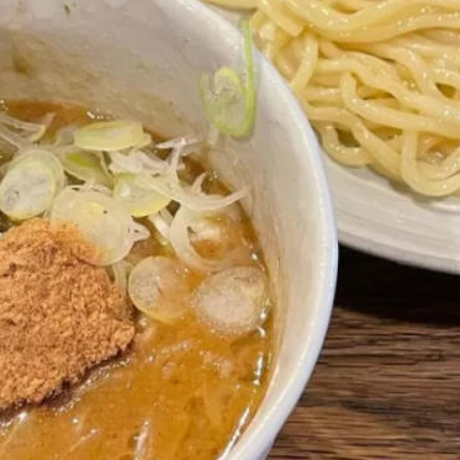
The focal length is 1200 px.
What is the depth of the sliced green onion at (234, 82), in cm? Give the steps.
Opposite edges: (242, 24), (242, 140)
True span ≈ 2.4 cm
Span in the image = 140 - 24 = 116 px
Distance from the camera = focal length * true span / span in the image = 1200 * 2.4 / 116 = 24.8 cm
